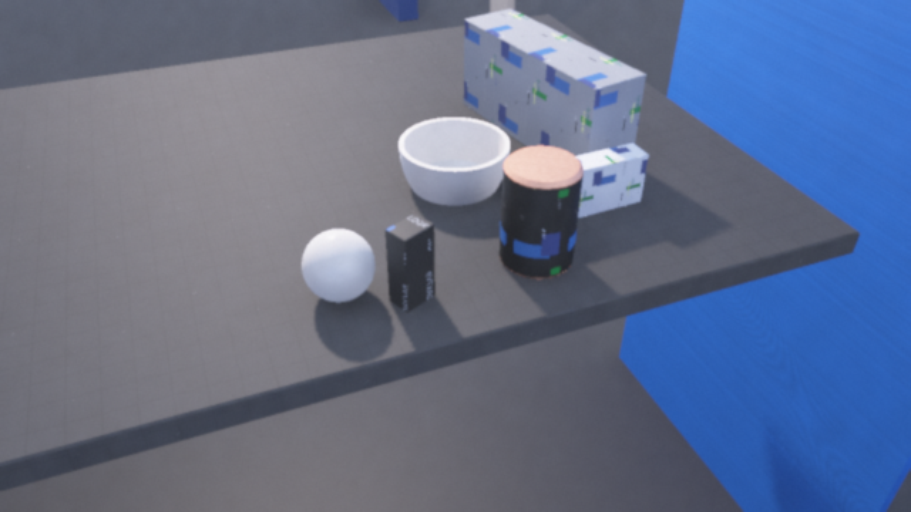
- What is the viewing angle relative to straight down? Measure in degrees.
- 53°
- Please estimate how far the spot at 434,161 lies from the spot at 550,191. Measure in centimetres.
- 27.0 cm
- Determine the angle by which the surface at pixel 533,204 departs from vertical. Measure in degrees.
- 0°
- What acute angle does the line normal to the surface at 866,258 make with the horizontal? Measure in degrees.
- 0°
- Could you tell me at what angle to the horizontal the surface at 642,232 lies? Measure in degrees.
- 0°
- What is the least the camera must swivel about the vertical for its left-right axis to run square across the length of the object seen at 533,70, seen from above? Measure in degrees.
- 33°
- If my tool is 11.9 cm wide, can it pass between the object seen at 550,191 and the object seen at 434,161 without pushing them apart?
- No
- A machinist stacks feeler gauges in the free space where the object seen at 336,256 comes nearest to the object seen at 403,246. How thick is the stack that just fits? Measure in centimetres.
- 1.4 cm
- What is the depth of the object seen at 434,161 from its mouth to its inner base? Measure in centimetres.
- 4.8 cm
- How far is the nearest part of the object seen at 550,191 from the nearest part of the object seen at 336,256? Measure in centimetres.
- 12.6 cm
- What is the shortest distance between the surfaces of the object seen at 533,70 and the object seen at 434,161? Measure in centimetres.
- 6.0 cm
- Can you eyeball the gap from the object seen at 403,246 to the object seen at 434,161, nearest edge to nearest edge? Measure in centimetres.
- 13.1 cm
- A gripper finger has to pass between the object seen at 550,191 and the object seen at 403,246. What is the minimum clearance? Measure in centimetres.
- 7.8 cm
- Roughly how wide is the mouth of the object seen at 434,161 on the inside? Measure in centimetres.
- 11.5 cm
